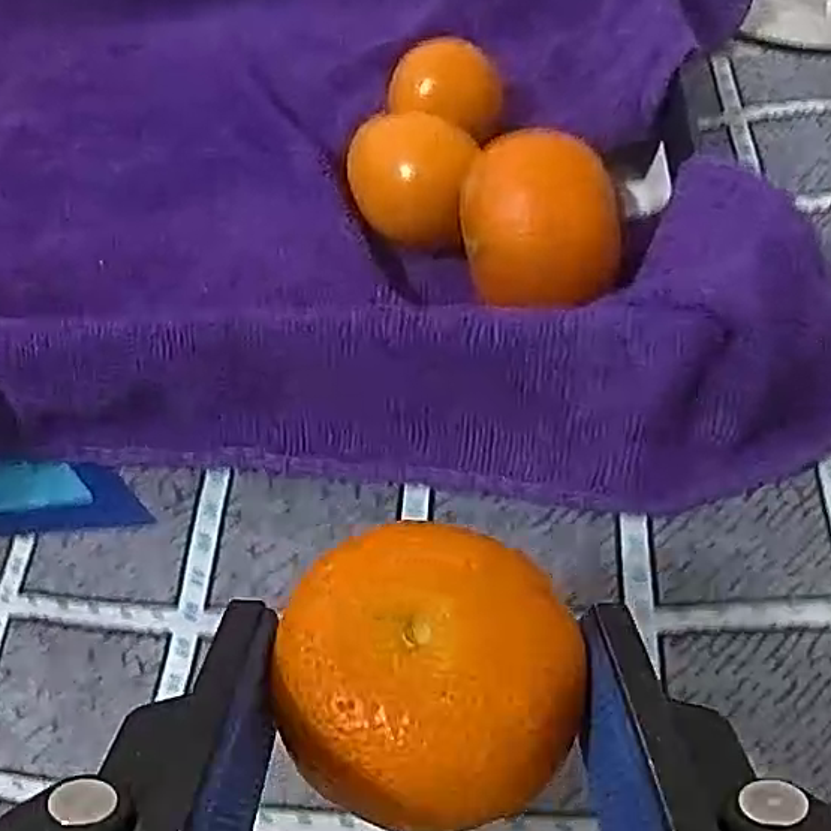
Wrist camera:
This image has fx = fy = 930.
Query: How wide does the hand have to open to take the large orange located at (428, 655)? I need it in centimetres.
Result: 3.8
Query: Distance between the purple towel located at (122, 256) and the large orange located at (428, 655) please
I need it in centimetres.
Result: 16.6
Query: which is nearer, the large orange located at (428, 655) or the purple towel located at (122, 256)
Result: large orange
